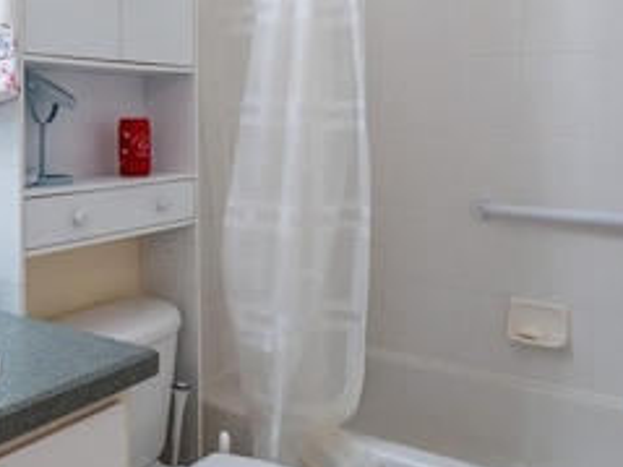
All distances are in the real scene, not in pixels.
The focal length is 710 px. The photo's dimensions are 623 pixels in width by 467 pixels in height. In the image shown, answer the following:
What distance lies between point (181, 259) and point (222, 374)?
455 millimetres

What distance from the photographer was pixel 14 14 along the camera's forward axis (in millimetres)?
1211

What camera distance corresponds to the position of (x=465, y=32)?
2405 mm

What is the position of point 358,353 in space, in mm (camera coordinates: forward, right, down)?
(1945, 96, 289)

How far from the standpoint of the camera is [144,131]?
172cm

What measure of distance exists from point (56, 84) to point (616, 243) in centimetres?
169

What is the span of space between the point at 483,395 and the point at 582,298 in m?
0.43

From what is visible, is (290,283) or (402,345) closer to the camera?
(290,283)

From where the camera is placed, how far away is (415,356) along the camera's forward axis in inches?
103

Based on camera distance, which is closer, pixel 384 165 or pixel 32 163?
pixel 32 163

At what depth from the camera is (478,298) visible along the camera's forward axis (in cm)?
252

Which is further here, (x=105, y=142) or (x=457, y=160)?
(x=457, y=160)

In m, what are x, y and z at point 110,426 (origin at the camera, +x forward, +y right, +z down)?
(1.08, -0.30, 0.28)

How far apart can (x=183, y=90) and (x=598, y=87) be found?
1269mm

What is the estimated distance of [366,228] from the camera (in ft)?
6.24

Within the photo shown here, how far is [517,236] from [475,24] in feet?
2.23

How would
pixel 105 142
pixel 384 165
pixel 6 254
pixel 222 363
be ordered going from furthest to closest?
pixel 384 165
pixel 222 363
pixel 105 142
pixel 6 254

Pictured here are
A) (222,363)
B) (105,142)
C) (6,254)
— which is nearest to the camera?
(6,254)

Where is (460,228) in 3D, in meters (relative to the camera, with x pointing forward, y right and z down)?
(2.51, 0.46, -0.04)

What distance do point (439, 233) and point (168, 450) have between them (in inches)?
46.0

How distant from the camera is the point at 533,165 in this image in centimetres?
240

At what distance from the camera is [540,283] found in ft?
8.03

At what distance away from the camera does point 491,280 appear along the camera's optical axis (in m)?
2.50
